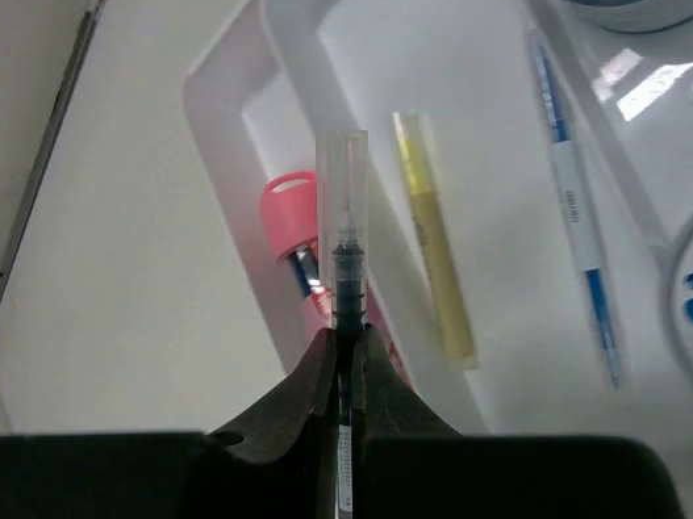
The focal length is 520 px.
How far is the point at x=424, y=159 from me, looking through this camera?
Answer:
0.233 meters.
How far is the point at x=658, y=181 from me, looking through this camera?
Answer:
0.173 meters.
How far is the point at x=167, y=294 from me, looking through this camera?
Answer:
0.412 meters.
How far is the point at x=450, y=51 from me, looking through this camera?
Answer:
0.216 meters.
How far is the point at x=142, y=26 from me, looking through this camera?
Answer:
0.378 meters.
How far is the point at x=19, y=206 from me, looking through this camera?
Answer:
0.611 meters.
